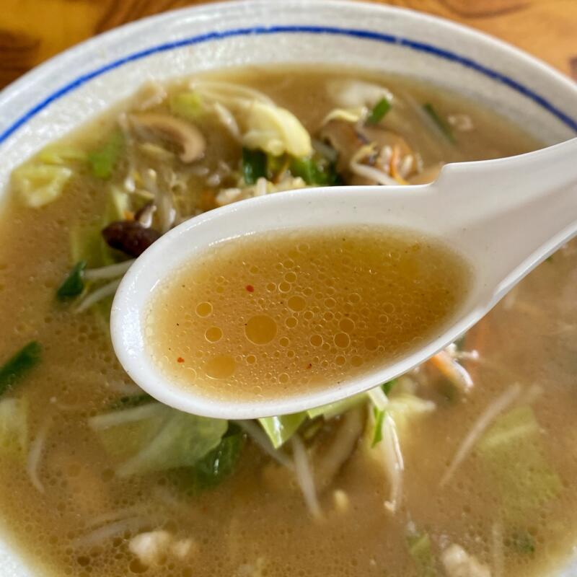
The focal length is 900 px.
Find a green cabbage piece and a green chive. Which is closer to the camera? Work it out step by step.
Green cabbage piece: at (156, 438), depth ≈ 27.9 cm
Green chive: at (439, 122), depth ≈ 34.3 cm
Compare the depths: 27.9 < 34.3
Closer: green cabbage piece
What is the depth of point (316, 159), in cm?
33.1
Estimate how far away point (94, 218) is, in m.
0.311
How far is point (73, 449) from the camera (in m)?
0.277
